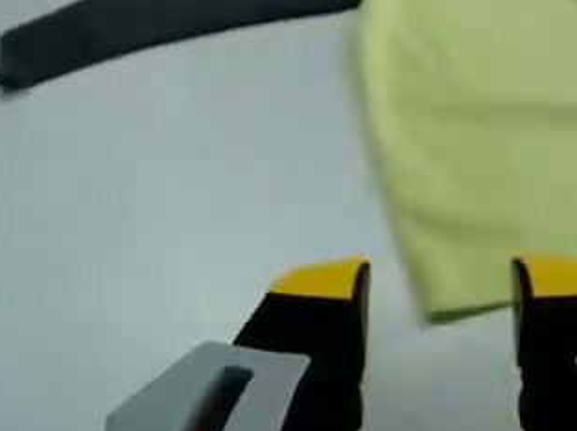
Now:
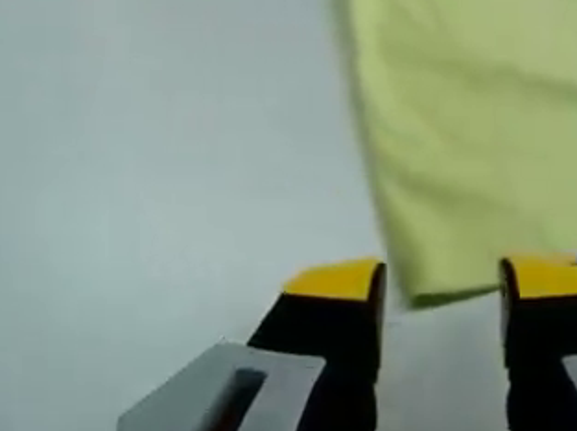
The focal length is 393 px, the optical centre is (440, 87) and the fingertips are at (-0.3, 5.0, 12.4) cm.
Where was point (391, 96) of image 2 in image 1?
[406, 146]
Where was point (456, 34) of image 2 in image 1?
[465, 75]
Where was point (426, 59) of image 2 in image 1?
[436, 106]
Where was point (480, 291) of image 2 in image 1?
[494, 306]
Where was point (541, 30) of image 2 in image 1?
[548, 57]
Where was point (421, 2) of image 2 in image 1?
[429, 51]
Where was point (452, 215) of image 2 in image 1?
[470, 244]
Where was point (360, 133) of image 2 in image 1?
[379, 187]
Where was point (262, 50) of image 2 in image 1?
[287, 117]
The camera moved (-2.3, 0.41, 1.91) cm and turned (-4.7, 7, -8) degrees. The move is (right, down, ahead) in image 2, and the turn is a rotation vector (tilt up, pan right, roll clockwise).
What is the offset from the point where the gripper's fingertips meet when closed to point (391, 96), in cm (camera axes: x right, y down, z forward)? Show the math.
In image 1: (406, 146)
Lens distortion: small
Corrected for the turn = (406, 146) rotated by (4.7, -7, 8) degrees = (352, 106)
Shift in x = 352 - 391 = -39 px
Pixels from centre = 352 - 440 = -88 px
Depth = (focal length * move right - pixels from centre * move ahead) / shift = (393 * (-2.3) - (-88) * 1.91) / (-39) = (-903.9 - (-168.08)) / (-39) = -735.82 / (-39) = 18.9 cm
Right of the camera = (x - centre x) * depth / focal length = (391 - 440) * 18.9 / 393 = -2.4 cm
Down from the camera = (y - centre y) * depth / focal length = (96 - 87) * 18.9 / 393 = 0.4 cm
Offset = (right, down, depth) - fingertips = (-2.4, 0.4, 18.9) - (-0.3, 5.0, 12.4) = (-2.1, -4.6, 6.5) cm
Between the fingers? no
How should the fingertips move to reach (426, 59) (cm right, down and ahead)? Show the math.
In image 1: (436, 106)
Lens distortion: small
Corrected for the turn = (436, 106) rotated by (4.7, -7, 8) degrees = (387, 70)
Shift in x = 387 - 426 = -39 px
Pixels from centre = 387 - 440 = -53 px
Depth = (focal length * move right - pixels from centre * move ahead) / shift = (393 * (-2.3) - (-53) * 1.91) / (-39) = (-903.9 - (-101.23)) / (-39) = -802.67 / (-39) = 20.6 cm
Right of the camera = (x - centre x) * depth / focal length = (426 - 440) * 20.6 / 393 = -0.7 cm
Down from the camera = (y - centre y) * depth / focal length = (59 - 87) * 20.6 / 393 = -1.5 cm
Offset = (right, down, depth) - fingertips = (-0.7, -1.5, 20.6) - (-0.3, 5.0, 12.4) = (-0.4, -6.5, 8.2) cm
Between the fingers? no
